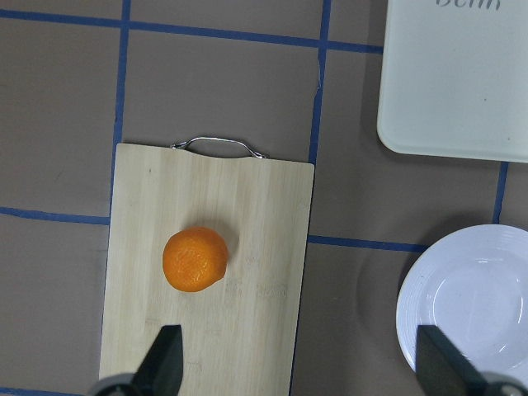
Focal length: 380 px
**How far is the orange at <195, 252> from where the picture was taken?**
roughly 16.0 inches

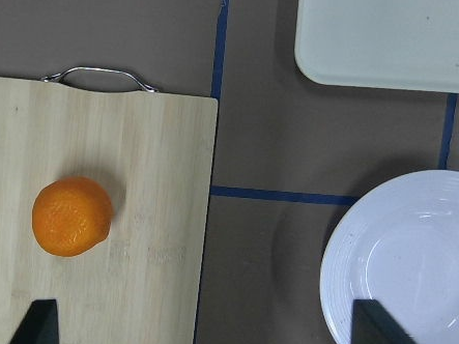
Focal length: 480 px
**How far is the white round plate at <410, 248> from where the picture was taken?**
roughly 19.4 inches

